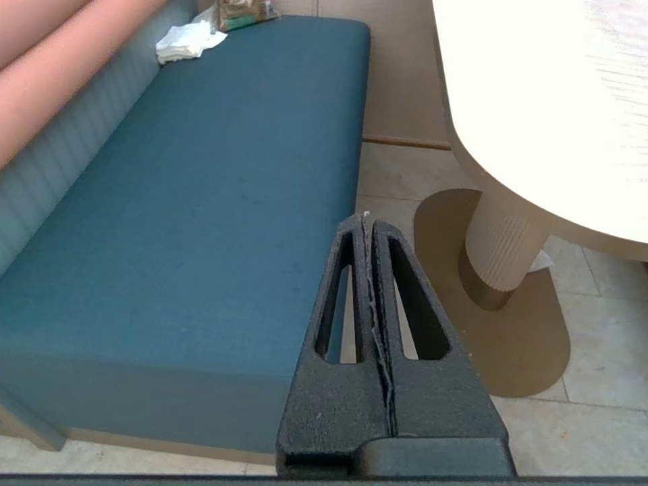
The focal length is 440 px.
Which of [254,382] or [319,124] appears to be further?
[319,124]

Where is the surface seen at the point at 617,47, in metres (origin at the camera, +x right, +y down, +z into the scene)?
(0.404, -0.269, 0.609)

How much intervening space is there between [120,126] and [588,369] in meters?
1.323

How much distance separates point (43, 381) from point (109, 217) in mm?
281

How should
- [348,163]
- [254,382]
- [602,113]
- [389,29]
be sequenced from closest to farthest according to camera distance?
[602,113]
[254,382]
[348,163]
[389,29]

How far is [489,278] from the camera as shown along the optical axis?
1187 millimetres

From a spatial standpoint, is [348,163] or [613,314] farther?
[613,314]

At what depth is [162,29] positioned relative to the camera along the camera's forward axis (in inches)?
47.45

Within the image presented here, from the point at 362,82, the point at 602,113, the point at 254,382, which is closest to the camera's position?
the point at 602,113

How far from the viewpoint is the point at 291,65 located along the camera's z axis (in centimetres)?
118.1

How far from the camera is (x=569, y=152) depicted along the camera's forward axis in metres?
0.414

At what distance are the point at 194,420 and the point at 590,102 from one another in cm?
73.0

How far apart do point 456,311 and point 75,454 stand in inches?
39.50

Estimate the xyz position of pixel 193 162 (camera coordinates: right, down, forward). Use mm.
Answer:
(-257, -160, 881)

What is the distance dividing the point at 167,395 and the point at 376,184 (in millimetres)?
1198

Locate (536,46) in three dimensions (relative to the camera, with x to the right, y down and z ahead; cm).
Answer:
(28.0, -25.9, 58.4)

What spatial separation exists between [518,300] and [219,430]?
0.953 m

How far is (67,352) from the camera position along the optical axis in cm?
60.0

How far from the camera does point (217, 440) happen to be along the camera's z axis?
0.810 meters

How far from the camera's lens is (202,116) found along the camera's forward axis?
1.001m

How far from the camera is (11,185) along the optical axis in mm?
681

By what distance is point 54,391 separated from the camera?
704 mm

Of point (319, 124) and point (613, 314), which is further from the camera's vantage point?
point (613, 314)
